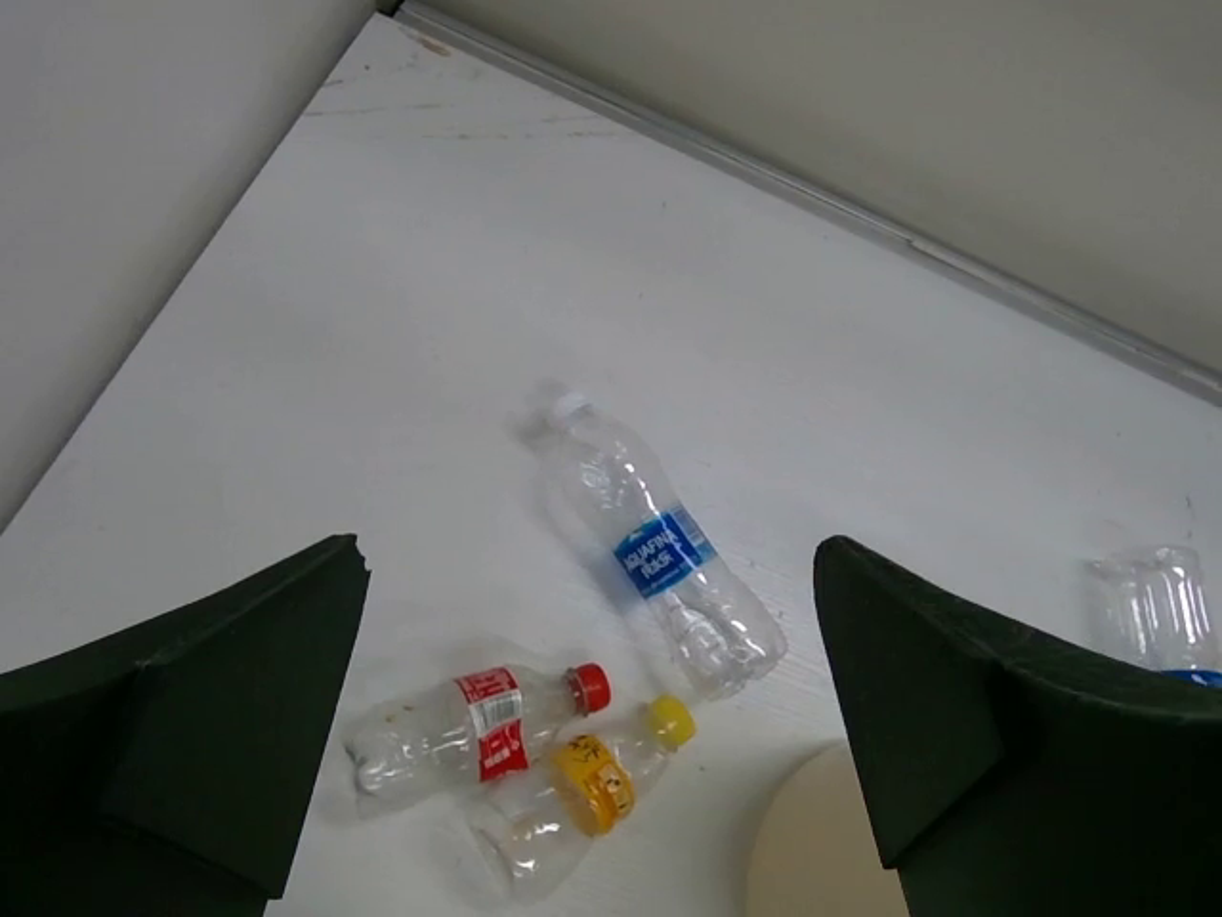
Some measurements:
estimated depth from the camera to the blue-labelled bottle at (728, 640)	49.6 cm
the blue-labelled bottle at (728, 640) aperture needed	5.6 cm
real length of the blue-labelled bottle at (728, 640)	22.8 cm
